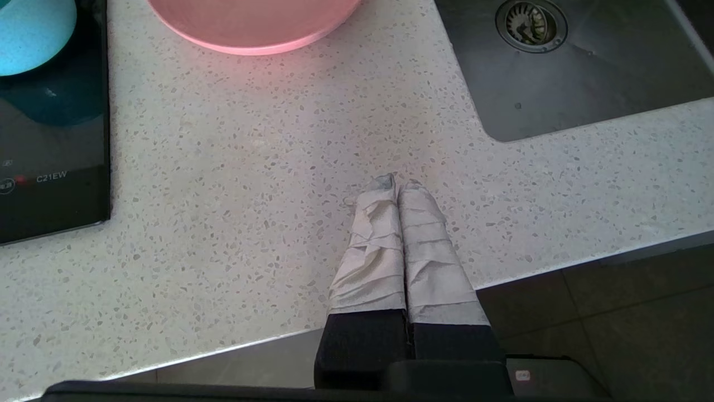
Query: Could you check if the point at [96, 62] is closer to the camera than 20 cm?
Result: no
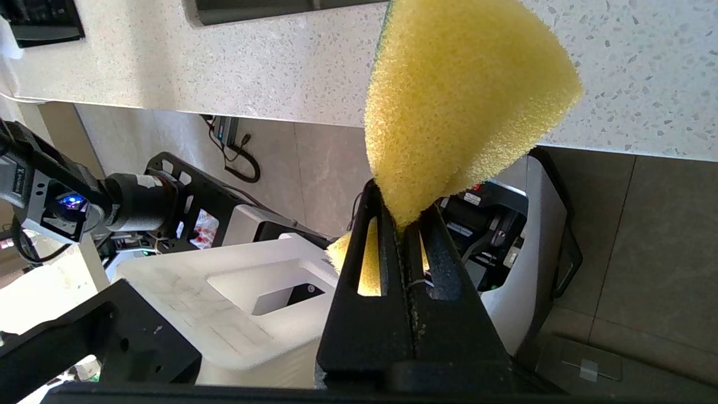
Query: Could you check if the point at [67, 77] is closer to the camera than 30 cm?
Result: no
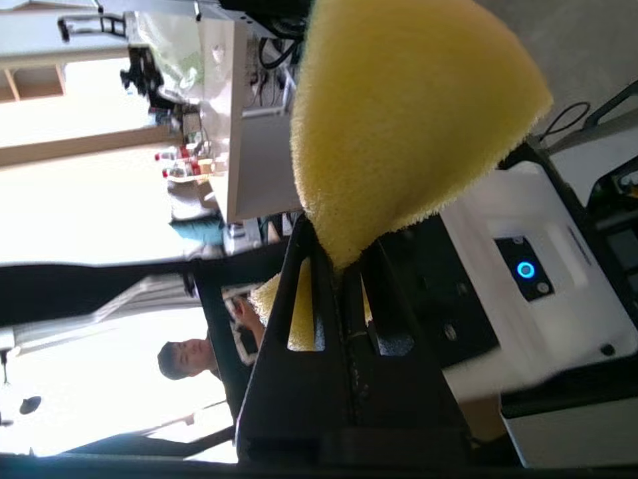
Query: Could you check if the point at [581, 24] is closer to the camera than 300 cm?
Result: yes
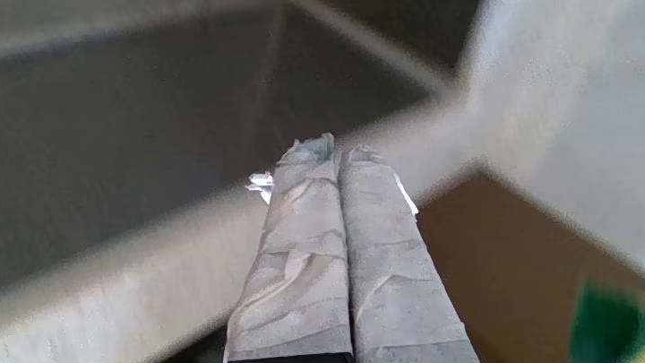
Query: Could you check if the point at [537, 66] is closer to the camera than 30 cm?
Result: no
